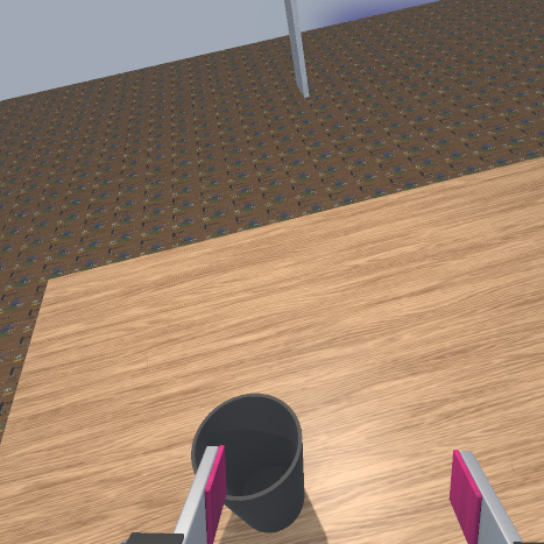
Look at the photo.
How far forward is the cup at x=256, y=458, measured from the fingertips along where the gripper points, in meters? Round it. The cup at x=256, y=458: 0.23 meters.
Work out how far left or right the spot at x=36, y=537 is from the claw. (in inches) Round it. I'd say 11 inches left.
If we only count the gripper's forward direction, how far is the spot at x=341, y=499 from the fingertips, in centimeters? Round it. It's 21 centimeters.
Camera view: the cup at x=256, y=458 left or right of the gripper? Left for the cup at x=256, y=458.
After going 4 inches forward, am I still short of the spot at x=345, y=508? yes
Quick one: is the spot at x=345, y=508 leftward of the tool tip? no
